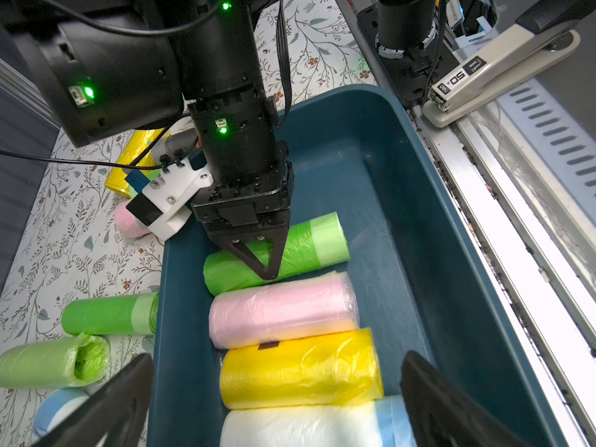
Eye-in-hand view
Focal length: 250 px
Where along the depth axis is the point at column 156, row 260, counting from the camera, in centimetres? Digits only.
33

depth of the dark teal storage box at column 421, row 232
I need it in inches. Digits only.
9

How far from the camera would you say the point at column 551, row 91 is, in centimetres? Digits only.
27

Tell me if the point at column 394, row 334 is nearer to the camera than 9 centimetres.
No

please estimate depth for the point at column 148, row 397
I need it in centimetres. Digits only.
9

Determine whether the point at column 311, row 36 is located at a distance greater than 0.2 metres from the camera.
Yes

